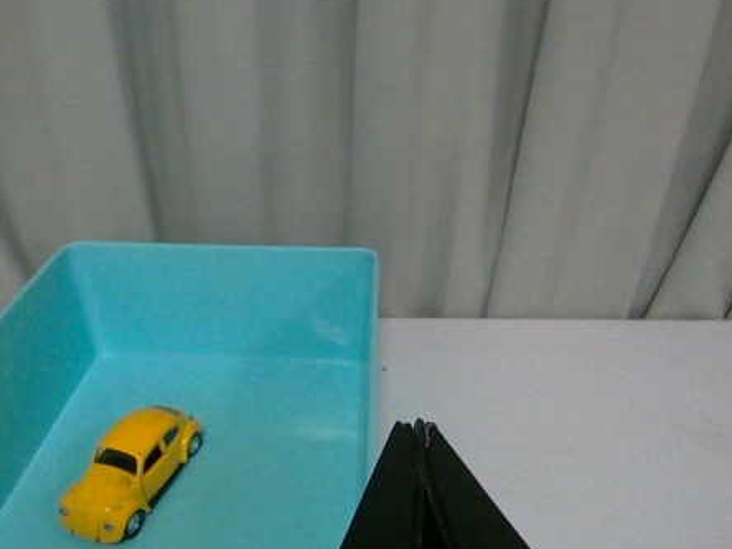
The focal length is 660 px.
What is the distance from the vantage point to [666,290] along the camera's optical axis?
1.939 feet

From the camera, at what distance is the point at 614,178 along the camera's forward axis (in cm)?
52.0

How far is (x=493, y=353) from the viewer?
558 mm

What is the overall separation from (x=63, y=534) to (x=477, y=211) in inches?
14.86

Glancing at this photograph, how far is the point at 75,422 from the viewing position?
465 mm

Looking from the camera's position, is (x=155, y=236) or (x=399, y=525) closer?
(x=399, y=525)

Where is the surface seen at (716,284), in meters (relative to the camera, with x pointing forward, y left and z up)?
(0.587, -0.308, -0.009)

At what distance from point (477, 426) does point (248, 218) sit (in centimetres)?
24.3

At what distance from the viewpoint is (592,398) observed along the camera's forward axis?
515mm

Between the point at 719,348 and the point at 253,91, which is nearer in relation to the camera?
the point at 253,91

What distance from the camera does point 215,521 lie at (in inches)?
15.51

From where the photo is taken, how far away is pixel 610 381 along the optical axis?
1.750 ft

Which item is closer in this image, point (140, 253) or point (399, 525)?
point (399, 525)

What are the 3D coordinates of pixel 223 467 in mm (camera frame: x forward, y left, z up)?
(433, 95, -129)

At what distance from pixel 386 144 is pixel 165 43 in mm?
176

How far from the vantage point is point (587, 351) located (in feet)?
1.858

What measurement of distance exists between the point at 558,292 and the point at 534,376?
0.299ft
